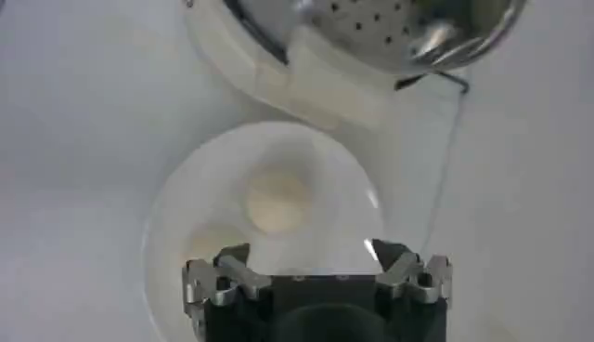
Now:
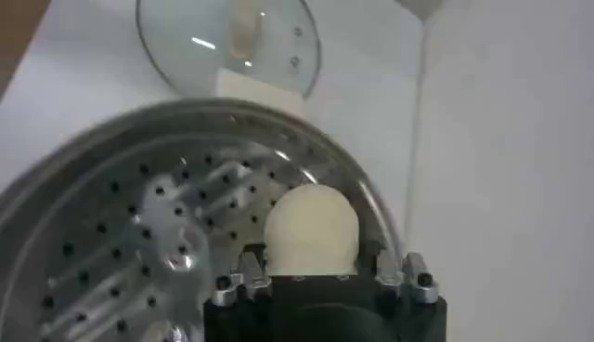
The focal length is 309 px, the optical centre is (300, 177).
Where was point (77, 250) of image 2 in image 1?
out of view
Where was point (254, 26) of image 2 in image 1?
out of view
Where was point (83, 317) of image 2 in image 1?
out of view
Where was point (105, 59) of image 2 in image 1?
out of view
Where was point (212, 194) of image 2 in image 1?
out of view
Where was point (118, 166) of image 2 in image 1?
out of view
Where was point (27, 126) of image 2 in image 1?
out of view
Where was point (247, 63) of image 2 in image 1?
out of view
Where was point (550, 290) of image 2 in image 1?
out of view
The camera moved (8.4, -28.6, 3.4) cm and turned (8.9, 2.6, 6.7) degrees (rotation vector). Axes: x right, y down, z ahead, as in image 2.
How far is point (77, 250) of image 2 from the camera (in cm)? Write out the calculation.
Same point in image 1: out of view, so can't triangulate
Depth ≈ 22.1 cm
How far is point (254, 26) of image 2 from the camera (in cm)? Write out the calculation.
Same point in image 1: out of view, so can't triangulate
Depth ≈ 43.6 cm
